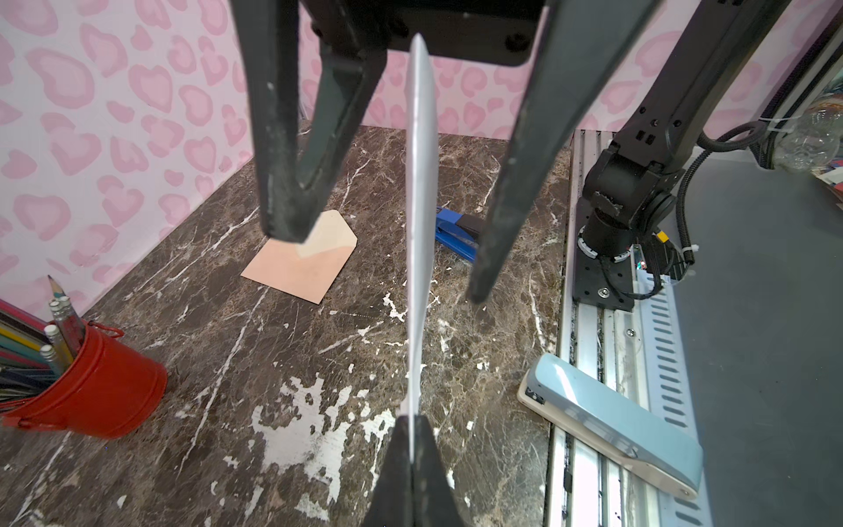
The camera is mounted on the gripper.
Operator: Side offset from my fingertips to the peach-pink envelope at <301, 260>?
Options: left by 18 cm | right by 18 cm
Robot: left by 18 cm
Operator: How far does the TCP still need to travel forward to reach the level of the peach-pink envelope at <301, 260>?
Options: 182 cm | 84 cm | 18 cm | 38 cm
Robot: 38 cm
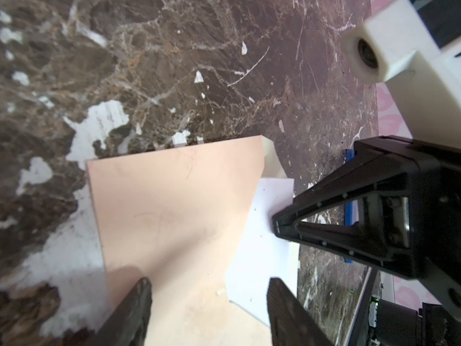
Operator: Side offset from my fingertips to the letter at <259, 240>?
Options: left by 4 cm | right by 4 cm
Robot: right by 4 cm
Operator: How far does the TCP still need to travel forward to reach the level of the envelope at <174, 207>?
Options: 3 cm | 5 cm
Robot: 3 cm
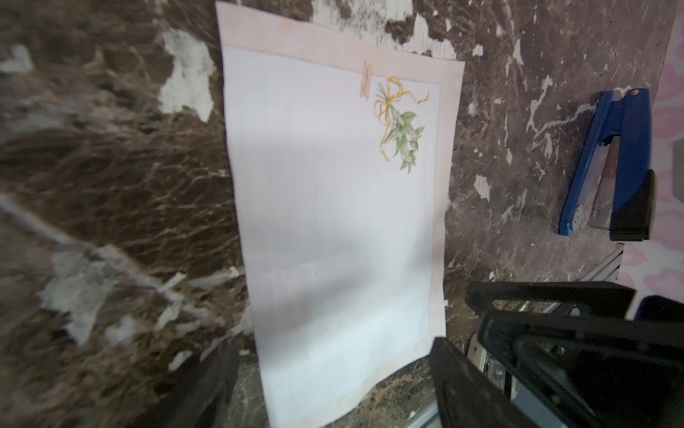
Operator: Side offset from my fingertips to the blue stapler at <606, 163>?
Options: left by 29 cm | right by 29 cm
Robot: right by 29 cm
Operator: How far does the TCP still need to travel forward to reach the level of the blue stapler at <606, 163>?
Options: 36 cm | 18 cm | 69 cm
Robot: 18 cm
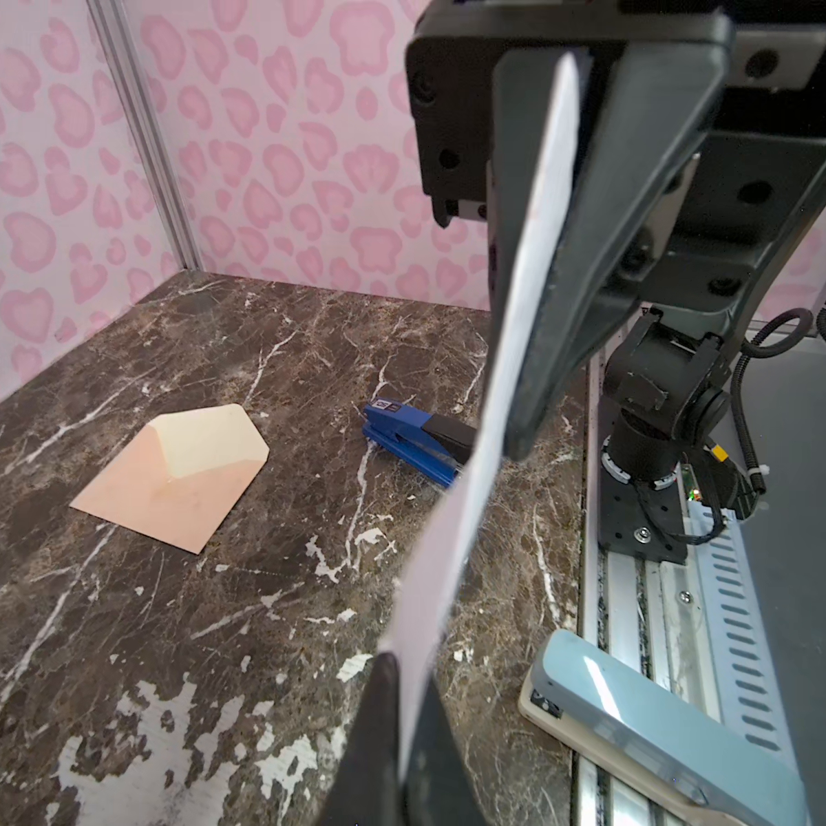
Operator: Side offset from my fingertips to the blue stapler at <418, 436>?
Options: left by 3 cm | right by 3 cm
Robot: right by 3 cm
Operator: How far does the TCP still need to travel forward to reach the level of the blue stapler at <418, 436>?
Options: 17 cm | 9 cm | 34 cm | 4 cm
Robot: 34 cm
